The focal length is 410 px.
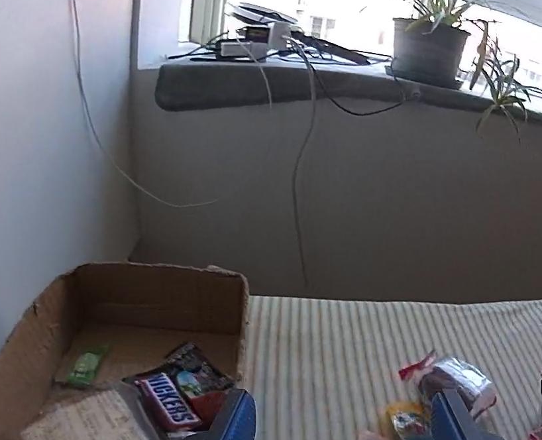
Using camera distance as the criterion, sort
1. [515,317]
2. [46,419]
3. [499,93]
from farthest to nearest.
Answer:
1. [499,93]
2. [515,317]
3. [46,419]

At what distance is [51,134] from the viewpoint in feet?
1.331

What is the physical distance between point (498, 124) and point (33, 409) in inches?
30.33

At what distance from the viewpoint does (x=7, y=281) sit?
0.330 meters

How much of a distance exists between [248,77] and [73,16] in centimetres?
30.0

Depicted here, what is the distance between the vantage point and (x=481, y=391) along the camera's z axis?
246 mm

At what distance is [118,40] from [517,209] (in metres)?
0.780

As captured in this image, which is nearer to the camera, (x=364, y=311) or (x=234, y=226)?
(x=364, y=311)

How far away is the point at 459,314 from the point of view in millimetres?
373

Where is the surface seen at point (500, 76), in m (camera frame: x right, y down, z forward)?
(0.320, -0.226, 0.504)

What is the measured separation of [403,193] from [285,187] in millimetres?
207

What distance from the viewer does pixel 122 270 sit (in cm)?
32.6

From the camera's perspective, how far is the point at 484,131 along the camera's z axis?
64.5 centimetres

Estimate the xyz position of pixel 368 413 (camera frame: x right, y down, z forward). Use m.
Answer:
(0.069, 0.141, 0.267)

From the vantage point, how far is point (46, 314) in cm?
28.9

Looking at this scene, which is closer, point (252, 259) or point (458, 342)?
point (458, 342)

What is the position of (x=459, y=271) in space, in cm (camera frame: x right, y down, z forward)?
(38.2, 9.7, 76.1)

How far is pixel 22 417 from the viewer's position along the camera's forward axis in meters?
0.227

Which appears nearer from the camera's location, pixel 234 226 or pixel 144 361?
pixel 144 361

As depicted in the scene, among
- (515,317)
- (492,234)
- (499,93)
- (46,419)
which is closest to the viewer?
(46,419)

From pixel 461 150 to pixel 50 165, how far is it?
63.3 centimetres

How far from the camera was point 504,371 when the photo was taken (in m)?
0.301

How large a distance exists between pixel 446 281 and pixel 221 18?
3.457 ft
